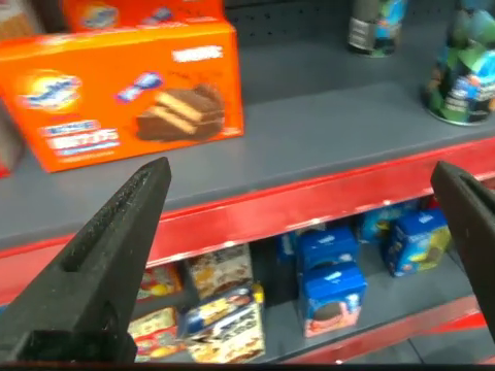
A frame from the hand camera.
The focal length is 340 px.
Longest visible extent of the orange cake box located at column 114, row 94?
[a] 3.1 inches
[b] 6.7 inches
=> [b]
What width must the gripper clear to close on the orange cake box located at column 114, row 94?
[a] 1.5 inches
[b] 2.5 inches
[c] 4.0 inches
=> [c]
i need the depth for the can located at column 491, row 34
[a] 6.4 inches
[b] 11.1 inches
=> [b]
how far the orange cake box located at column 114, row 94 from the can located at column 491, row 34
[a] 22.5 inches
[b] 6.8 inches
[c] 3.7 inches
[d] 12.4 inches
=> [d]
Please tell me the depth of the orange cake box located at column 114, row 94 as seen from the camera.
[a] 3.8 inches
[b] 6.2 inches
[c] 10.3 inches
[d] 2.3 inches
=> [c]
